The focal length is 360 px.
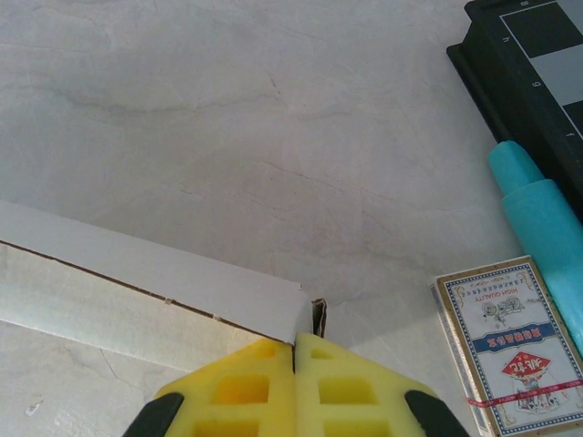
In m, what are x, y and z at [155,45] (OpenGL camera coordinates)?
(-0.118, 0.156, -0.319)

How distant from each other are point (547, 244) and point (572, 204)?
3.1 cm

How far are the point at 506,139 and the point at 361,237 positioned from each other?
124mm

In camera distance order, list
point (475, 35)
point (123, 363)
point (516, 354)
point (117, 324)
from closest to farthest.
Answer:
point (117, 324), point (516, 354), point (123, 363), point (475, 35)

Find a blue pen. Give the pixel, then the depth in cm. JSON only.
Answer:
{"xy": [537, 228], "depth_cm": 20.8}

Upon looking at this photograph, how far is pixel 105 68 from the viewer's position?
0.315 metres

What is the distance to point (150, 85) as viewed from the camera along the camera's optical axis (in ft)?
0.996

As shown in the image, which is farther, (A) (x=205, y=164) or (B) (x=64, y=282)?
(A) (x=205, y=164)

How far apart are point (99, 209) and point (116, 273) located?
7.64 inches

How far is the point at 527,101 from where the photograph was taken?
0.224 metres

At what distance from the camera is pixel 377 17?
309 millimetres

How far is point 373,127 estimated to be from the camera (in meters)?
0.271

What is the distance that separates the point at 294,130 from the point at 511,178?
0.497 feet

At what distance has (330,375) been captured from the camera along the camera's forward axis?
0.071m

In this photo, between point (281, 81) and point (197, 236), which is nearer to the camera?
point (197, 236)

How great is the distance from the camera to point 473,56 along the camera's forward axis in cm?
26.5

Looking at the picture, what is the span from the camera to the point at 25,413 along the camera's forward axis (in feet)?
0.723

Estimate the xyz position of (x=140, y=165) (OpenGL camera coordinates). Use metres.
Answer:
(-0.113, 0.042, -0.276)
